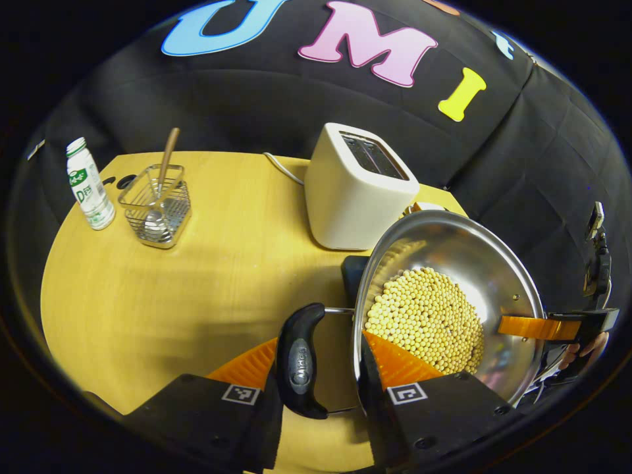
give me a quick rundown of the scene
A gripper is at a metal pan holding lots of small round beige pieces, over a light wood-look table. A toaster, a wire basket with utensils and a spray-style can are also on the table. Behind it hangs dark fabric with big cutout letters.
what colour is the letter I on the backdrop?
The letter I is yellow.
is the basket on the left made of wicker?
No, it's metal wire.
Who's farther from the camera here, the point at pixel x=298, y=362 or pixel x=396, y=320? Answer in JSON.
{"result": "pixel x=396, y=320"}
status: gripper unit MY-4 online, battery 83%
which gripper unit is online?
MY-4
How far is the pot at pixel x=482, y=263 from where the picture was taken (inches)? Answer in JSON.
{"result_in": 8.1}
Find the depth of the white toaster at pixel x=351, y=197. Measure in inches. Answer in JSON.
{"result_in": 10.4}
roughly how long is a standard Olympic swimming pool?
An Olympic pool is 50 metres long.
